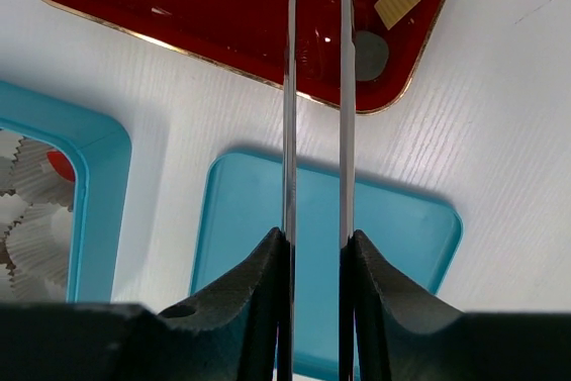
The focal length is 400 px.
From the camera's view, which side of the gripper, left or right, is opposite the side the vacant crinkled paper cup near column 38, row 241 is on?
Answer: Right
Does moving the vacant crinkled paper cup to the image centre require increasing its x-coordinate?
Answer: Yes
